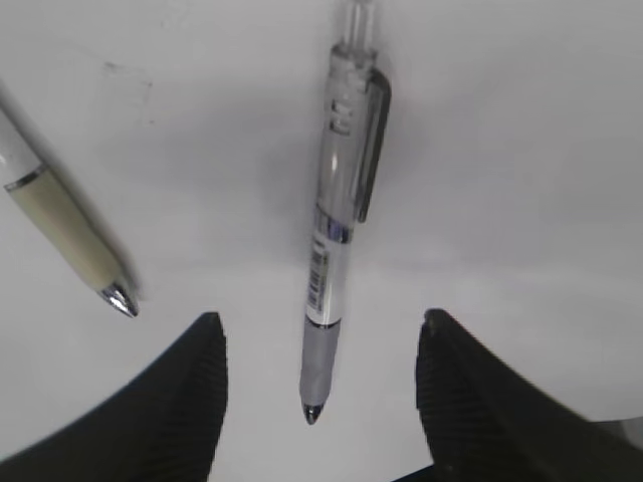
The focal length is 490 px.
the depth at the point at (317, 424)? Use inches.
7.9 in.
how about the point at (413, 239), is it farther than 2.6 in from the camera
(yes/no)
Yes.
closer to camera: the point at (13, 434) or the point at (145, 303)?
The point at (145, 303).
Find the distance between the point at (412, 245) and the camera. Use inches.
5.9 in.
